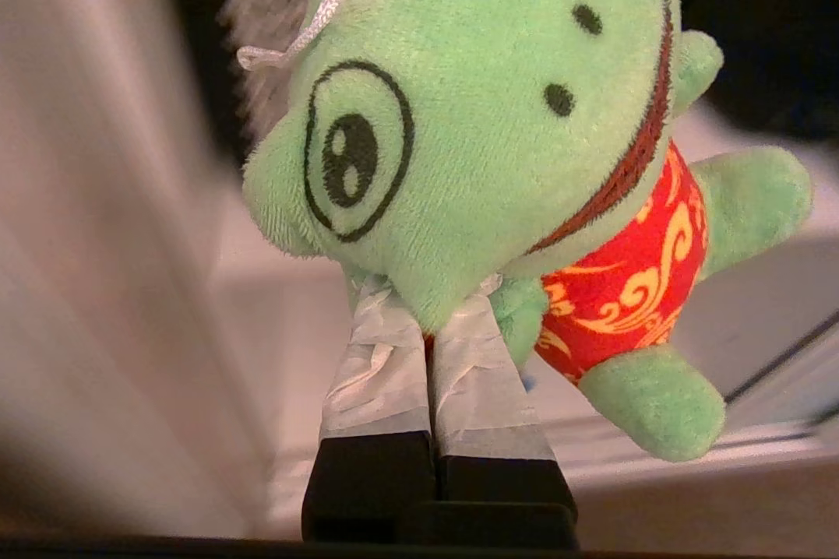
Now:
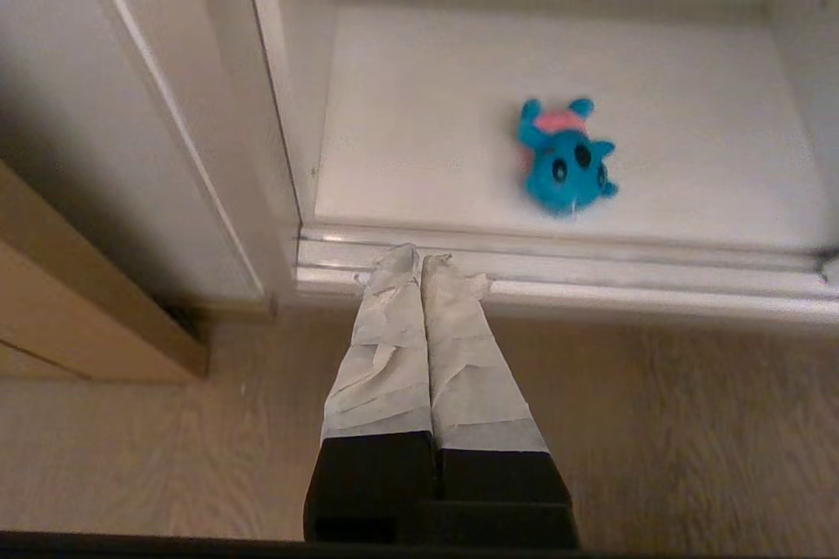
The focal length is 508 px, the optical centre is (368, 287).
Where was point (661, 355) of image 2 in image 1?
[619, 531]
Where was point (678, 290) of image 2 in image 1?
[615, 470]
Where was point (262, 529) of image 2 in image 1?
out of view
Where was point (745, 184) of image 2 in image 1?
hidden
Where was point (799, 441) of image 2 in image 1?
out of view
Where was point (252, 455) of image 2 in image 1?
out of view
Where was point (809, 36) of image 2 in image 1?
hidden
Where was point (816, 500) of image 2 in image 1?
out of view
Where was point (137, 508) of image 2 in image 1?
out of view
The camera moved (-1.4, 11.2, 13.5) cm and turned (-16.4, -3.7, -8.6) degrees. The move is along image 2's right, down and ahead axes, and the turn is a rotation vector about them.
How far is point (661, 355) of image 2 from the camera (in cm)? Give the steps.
Match in image 1: (619, 531)
Lens distortion: small
With the camera's turn undone = (619, 531) rotated by (16.4, 3.7, 8.6) degrees = (607, 408)
Shift in x = 607 - 661 = -54 px
Pixels from centre = 607 - 368 = 239 px
Depth = (focal length * move right - pixels from centre * move ahead) / shift = (508 * (-1.4) - 239 * 13.5) / (-54) = (-711.2 - 3226.5) / (-54) = -3937.7 / (-54) = 72.9 cm
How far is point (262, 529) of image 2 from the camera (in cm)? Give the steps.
Match in image 1: out of view, so can't triangulate
Depth ≈ 62.2 cm
